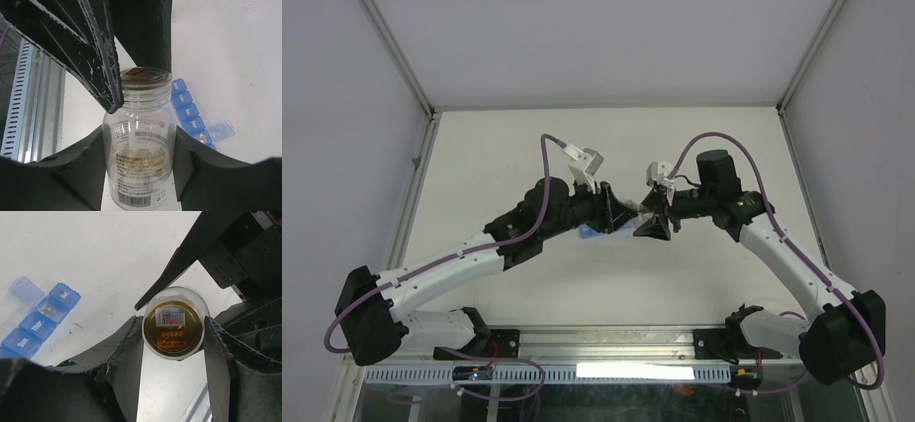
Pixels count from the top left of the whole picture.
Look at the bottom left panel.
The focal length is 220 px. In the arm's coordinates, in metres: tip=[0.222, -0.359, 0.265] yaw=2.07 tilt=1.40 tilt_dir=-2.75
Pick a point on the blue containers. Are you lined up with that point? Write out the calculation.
Blue containers: pixel (38, 320)
Going straight down, the gripper lands at: (174, 320)
Gap right in the image ~ -0.085 m
Gap up in the image ~ 0.053 m
Image right, in the arm's axes = (cos(yaw), sin(yaw)) = (cos(2.07), sin(2.07)) = (-0.479, 0.878)
Image up, in the arm's axes = (-sin(yaw), cos(yaw)) = (-0.878, -0.479)
Move = gap right * image right + gap up * image up = -0.085 * (-0.479, 0.878) + 0.053 * (-0.878, -0.479) = (-0.006, -0.100) m
New position = tip + move = (0.222, -0.359) + (-0.006, -0.100) = (0.216, -0.459) m
Distance to move = sqrt((-0.006)**2 + (-0.100)**2) = 0.100 m
Lined up (within 0.02 m)? 0.100 >= 0.02, so no
